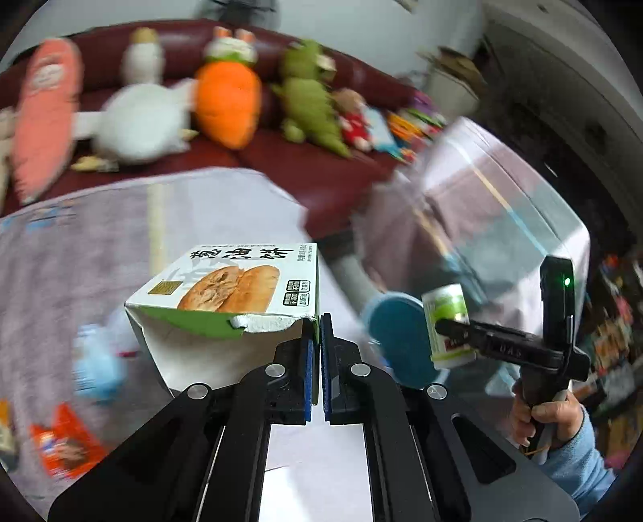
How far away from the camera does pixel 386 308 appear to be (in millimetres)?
553

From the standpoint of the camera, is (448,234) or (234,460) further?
(448,234)

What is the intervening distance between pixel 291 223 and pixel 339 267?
68.1 cm

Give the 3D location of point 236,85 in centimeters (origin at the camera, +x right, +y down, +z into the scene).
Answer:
(-27.1, -60.8, 66.3)

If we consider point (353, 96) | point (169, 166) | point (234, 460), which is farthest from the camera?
point (353, 96)

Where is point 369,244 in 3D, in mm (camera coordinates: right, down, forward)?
(147, -47, 657)

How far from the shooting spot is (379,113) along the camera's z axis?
50.53 inches

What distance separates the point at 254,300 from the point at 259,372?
3.5cm

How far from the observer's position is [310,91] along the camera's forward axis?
2.513 feet

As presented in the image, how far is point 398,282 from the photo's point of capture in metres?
0.615

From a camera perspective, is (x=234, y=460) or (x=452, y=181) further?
(x=452, y=181)

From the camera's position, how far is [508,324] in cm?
38.7

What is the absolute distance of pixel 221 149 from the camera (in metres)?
0.722

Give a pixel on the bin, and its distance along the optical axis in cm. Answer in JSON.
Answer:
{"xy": [396, 337], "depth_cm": 61.4}

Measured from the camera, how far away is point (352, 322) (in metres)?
0.369

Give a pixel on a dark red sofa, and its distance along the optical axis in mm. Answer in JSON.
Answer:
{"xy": [321, 169], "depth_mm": 803}

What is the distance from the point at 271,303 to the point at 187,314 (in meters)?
0.038

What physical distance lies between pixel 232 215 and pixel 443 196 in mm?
475

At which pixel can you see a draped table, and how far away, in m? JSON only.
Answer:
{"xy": [502, 217], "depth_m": 0.453}

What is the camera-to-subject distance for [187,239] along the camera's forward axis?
357 mm
